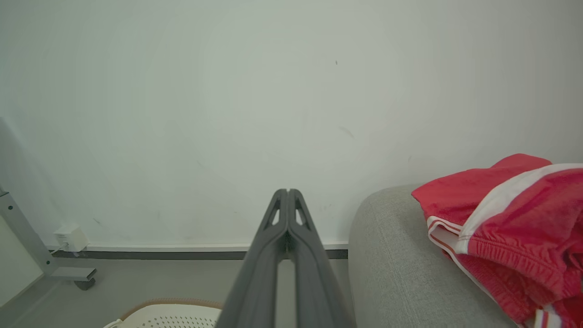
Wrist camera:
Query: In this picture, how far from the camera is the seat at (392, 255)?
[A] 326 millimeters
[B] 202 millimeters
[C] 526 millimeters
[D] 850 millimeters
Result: [A]
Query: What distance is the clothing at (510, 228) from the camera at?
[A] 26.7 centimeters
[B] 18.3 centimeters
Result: [B]
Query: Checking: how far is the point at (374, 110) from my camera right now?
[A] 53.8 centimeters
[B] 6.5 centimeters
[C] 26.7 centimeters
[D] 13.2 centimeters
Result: [A]
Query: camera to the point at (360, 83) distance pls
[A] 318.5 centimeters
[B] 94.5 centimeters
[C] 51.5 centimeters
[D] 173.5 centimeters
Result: [C]
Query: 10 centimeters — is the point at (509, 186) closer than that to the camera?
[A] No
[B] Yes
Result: [A]
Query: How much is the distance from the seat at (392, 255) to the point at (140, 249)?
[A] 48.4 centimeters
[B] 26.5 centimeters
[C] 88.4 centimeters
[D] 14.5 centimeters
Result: [C]
